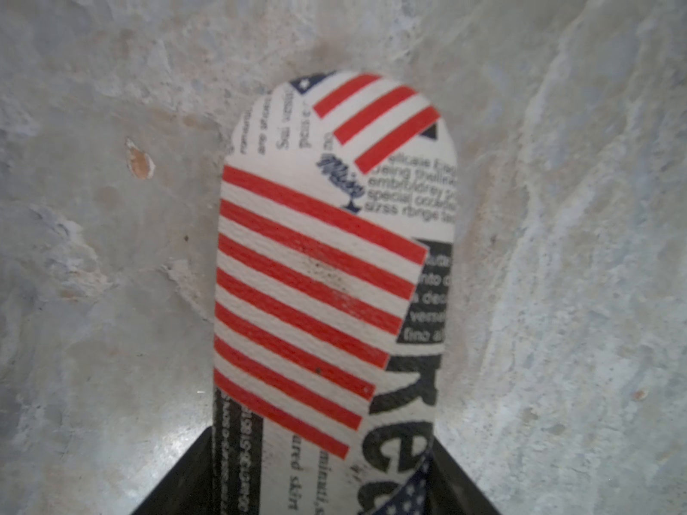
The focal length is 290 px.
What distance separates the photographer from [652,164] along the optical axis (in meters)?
0.116

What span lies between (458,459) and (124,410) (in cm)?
13.1

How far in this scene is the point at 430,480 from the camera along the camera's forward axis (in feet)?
0.222

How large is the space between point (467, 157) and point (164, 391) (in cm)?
13.3

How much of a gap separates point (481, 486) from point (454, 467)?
77mm

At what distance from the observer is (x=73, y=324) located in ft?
0.300

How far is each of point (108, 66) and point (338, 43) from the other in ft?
0.242

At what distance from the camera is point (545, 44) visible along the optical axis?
10.7cm

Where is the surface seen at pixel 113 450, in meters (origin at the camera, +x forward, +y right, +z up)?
(0.097, -0.088, -0.068)

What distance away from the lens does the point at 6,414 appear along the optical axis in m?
0.090

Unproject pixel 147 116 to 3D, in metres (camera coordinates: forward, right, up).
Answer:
(0.090, -0.064, 0.043)

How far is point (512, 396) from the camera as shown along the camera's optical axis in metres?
0.118

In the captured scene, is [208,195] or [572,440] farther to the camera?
[572,440]

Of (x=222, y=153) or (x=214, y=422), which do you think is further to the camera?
(x=222, y=153)

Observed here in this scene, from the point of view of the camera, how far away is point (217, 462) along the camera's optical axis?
6.4 cm

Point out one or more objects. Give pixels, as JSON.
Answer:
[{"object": "held flag-print case", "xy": [313, 277]}]

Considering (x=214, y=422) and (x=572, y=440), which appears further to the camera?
(x=572, y=440)

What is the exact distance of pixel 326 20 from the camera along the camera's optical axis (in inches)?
3.76
